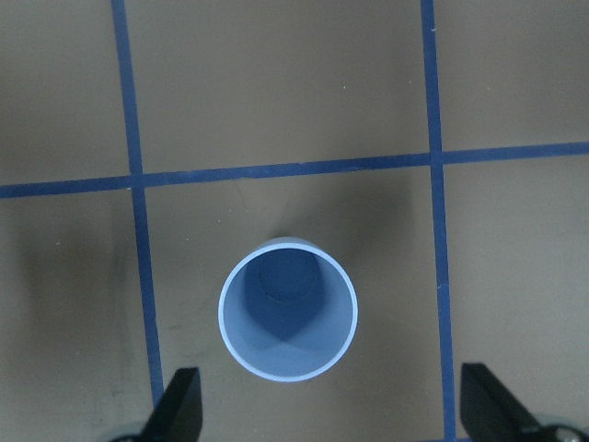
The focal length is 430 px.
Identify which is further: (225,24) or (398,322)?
(398,322)

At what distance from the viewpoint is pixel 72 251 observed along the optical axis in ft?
1.09

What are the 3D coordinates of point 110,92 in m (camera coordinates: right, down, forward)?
(-0.145, -0.096, 0.325)

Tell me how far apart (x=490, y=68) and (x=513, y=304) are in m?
0.19

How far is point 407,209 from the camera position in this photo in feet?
1.11

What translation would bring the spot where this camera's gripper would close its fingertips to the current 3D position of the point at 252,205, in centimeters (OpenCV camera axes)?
(-4.8, -7.0, 17.6)

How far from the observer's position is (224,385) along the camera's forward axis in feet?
1.14

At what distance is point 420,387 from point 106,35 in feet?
1.22

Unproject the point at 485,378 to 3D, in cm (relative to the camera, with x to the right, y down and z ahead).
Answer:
(5.8, 5.0, 13.2)

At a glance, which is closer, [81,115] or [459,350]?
[81,115]

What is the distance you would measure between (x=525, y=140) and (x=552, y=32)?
8.6cm

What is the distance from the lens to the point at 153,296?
0.34 meters

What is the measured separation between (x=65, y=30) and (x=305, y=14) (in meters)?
0.18

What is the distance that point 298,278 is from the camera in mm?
340

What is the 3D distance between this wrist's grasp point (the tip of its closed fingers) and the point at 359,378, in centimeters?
20.6

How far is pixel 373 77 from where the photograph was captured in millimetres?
330

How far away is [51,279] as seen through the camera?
33.5cm

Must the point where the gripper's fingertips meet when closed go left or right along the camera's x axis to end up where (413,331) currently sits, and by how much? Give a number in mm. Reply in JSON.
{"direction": "right", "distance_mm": 82}

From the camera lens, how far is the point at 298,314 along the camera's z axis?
1.061 ft

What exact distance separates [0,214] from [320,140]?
0.26m

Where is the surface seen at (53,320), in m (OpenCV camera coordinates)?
(-0.196, 0.082, 0.338)

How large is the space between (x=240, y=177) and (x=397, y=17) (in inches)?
6.77

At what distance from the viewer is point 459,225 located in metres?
0.34

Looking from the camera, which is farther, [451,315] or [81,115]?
[451,315]

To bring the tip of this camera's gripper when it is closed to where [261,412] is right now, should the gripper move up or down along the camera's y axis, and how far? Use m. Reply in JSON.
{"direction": "down", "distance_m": 0.099}
